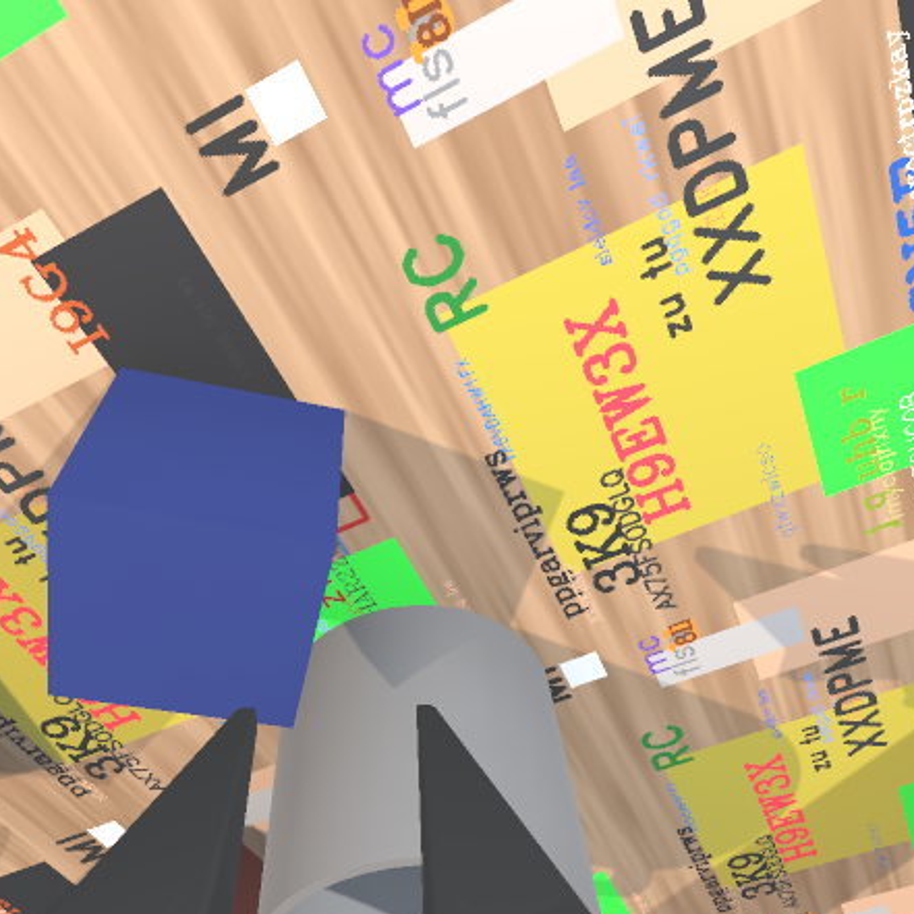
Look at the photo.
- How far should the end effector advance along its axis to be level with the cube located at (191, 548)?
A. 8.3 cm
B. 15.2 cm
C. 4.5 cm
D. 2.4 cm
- C
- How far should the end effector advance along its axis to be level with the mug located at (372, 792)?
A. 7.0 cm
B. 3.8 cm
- B
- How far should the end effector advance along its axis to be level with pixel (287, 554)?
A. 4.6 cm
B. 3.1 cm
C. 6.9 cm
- A
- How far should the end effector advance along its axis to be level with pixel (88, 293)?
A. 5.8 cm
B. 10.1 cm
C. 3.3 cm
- B
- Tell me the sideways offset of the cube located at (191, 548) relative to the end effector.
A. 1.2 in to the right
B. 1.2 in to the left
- B
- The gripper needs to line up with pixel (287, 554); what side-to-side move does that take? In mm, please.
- 12 mm to the left
